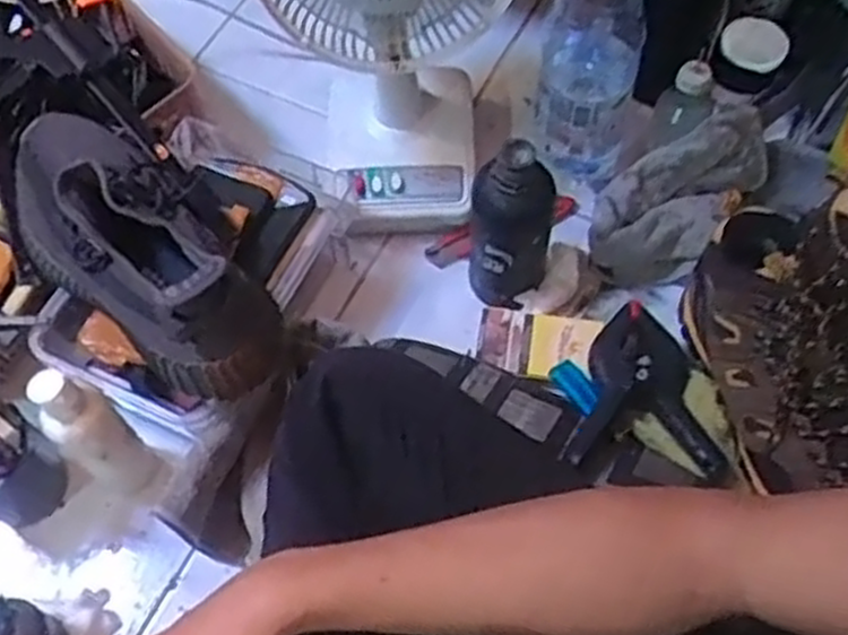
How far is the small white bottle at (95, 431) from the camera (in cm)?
66.8
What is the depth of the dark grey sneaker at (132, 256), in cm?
65.5
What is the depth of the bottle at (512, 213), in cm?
71.6
